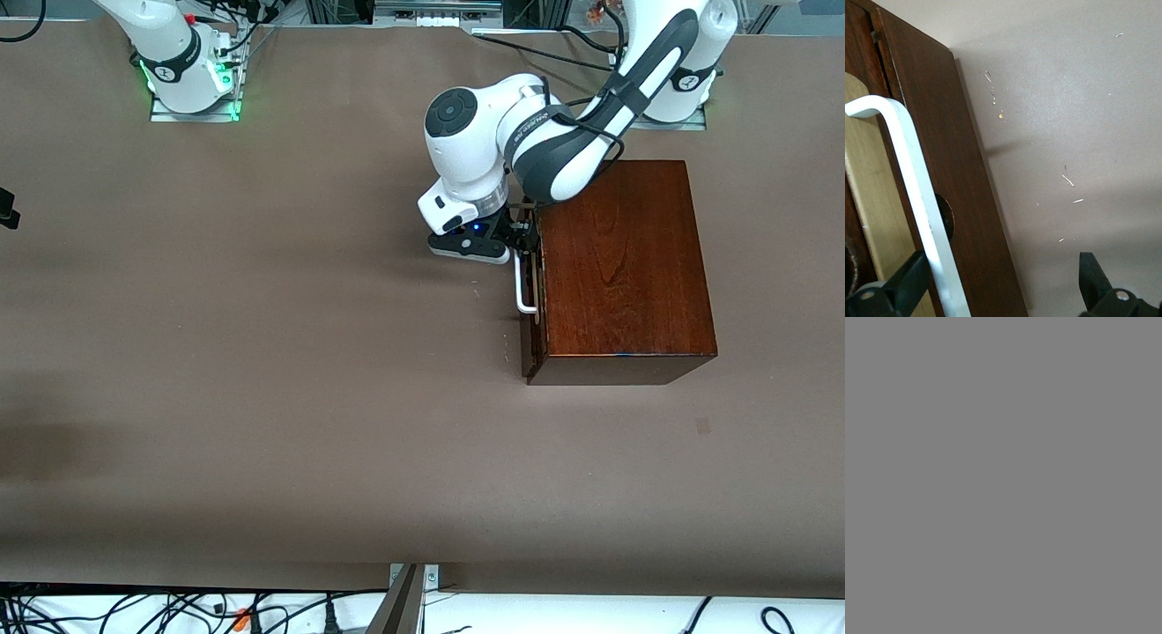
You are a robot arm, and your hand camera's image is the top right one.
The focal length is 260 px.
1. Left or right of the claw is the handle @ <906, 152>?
left
